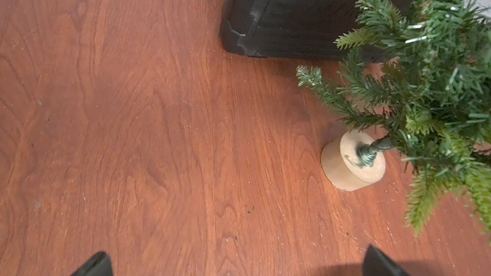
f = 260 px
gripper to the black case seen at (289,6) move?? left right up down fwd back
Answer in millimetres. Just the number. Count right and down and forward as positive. [67, -50, 307]
